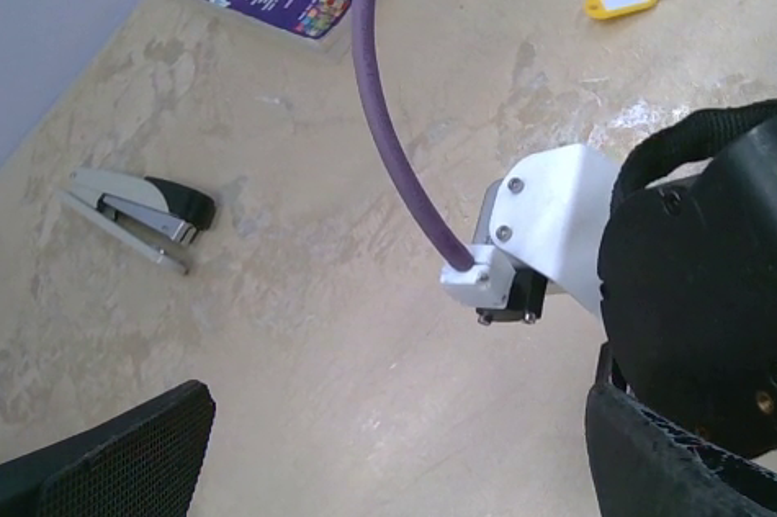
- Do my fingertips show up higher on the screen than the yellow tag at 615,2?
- No
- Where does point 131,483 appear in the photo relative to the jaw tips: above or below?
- Below
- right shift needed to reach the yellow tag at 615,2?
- Yes
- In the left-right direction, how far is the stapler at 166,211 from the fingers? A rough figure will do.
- Left by 19 centimeters
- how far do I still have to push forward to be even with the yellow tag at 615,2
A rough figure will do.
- 34 centimeters
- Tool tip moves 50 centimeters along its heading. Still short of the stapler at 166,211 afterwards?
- No
